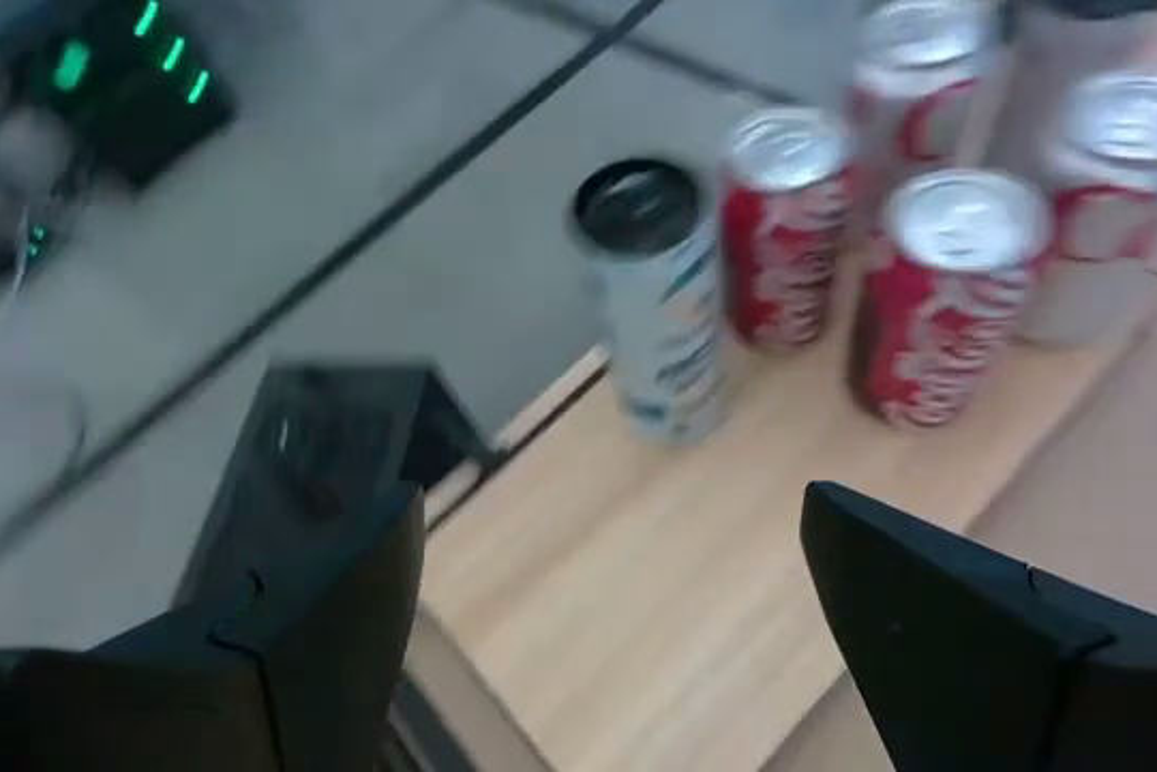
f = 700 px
how long is the slim can @ (965,215)
Reply in plain English. -> Probably 4.9 inches.
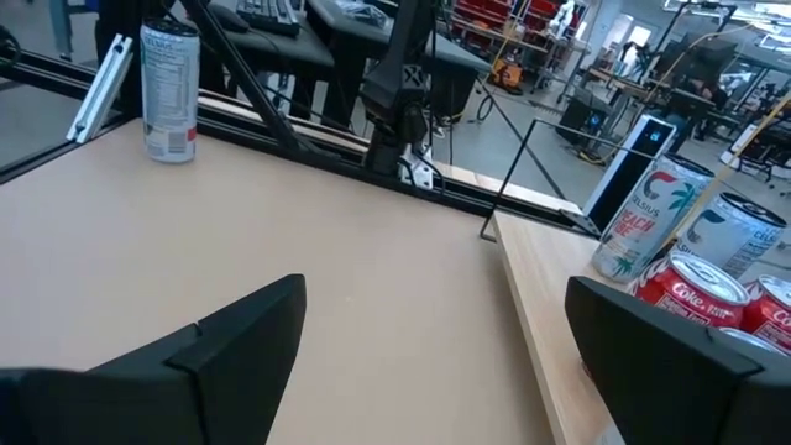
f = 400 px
how long is the silver-topped can @ (665,193)
Reply in plain English. -> Probably 6.2 inches.
